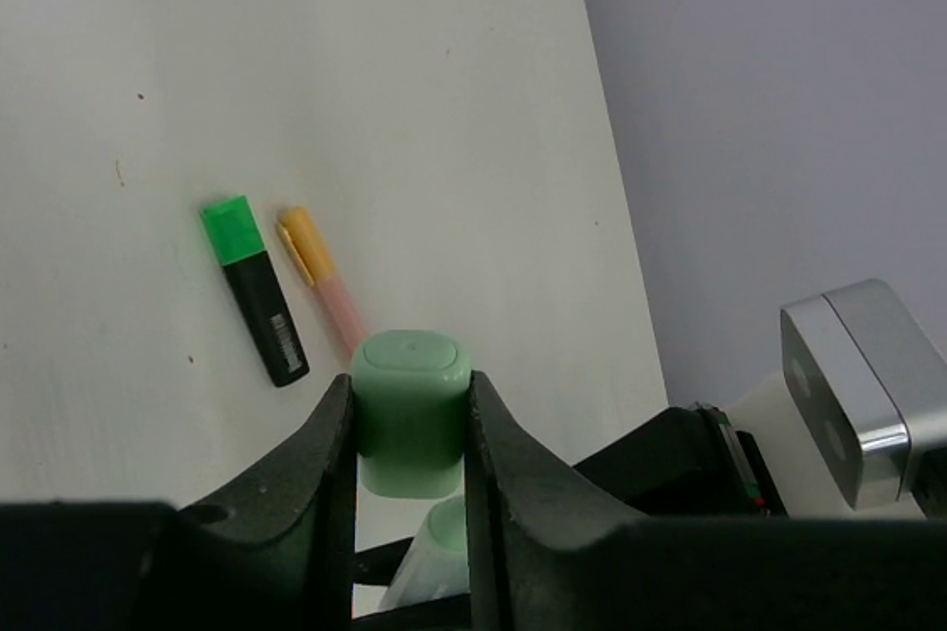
* **object width the black marker at <234, 236> (cm):** 2.3
* **estimated 3D distance, the black marker at <234, 236> to the pen at <301, 239> (cm):** 4.2
* **the black marker at <234, 236> long side (cm):** 10.3
